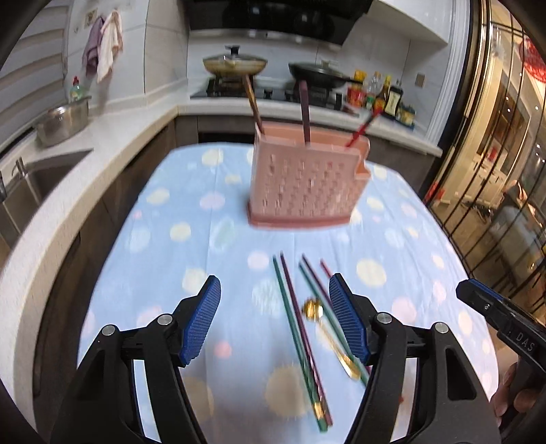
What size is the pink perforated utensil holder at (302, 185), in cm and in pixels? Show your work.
Actual size ≈ 15.9 cm
Edges: (305, 227), (315, 127)
Size in the image = sqrt((315 - 305)^2 + (227 - 127)^2) = 100 px
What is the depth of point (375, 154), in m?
0.871
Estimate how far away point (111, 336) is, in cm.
5.7
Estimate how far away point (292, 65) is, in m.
0.822
